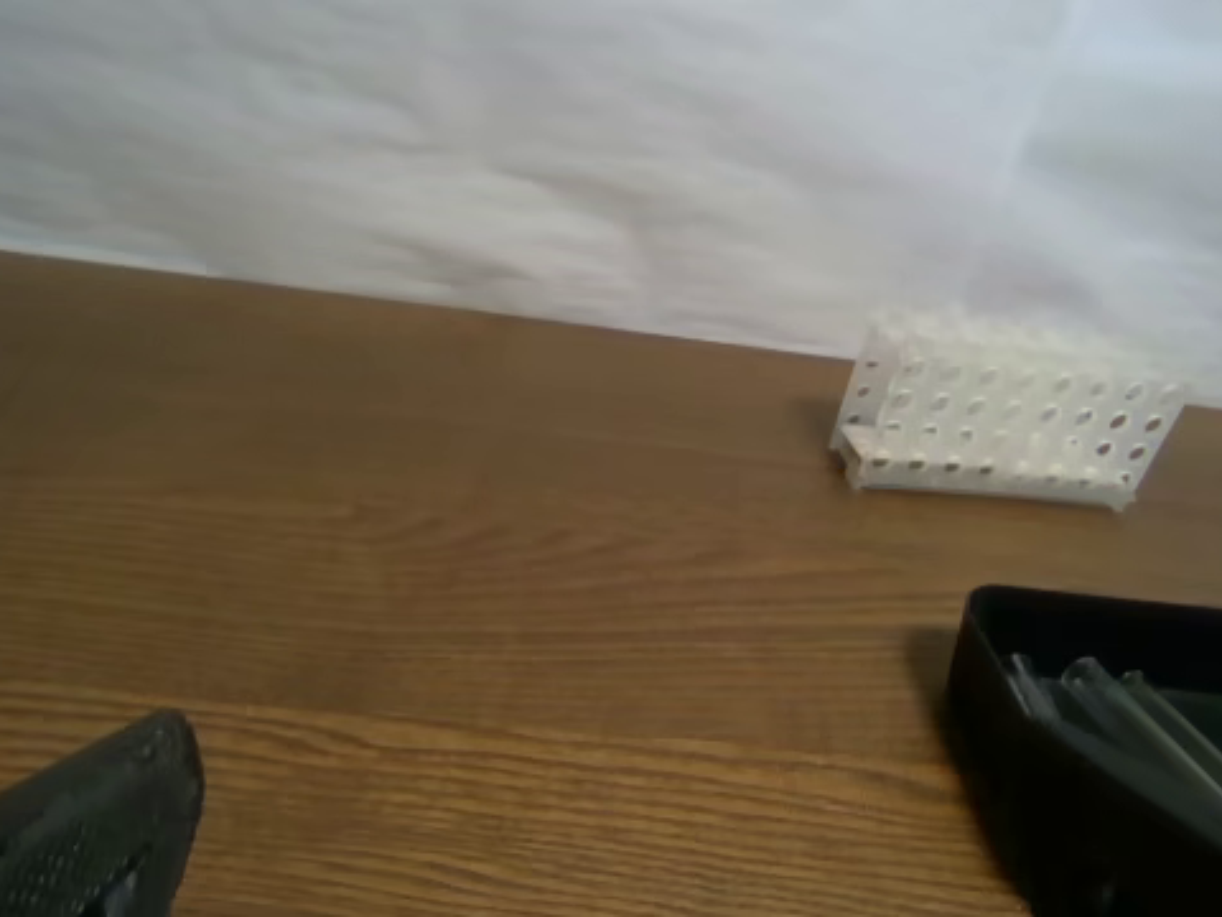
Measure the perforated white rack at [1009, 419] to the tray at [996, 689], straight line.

0.209 m

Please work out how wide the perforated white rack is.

0.098 m

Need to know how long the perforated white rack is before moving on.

0.181 m

